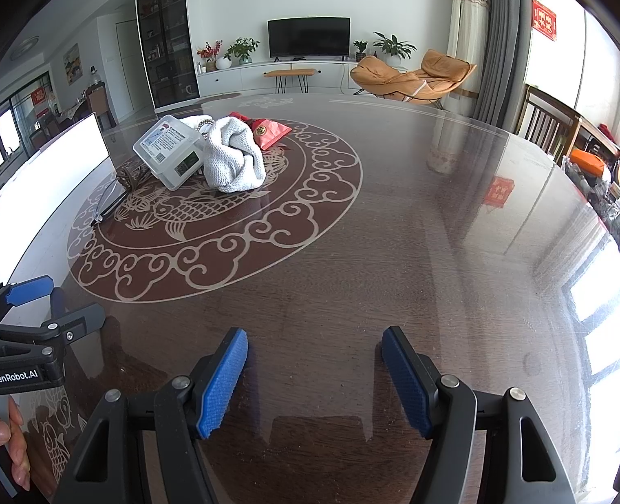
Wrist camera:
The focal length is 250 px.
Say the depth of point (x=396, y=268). 16 cm
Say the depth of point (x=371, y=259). 16 cm
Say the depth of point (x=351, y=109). 39 cm
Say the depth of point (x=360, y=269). 16 cm
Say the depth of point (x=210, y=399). 7 cm
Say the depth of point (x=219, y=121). 18 cm
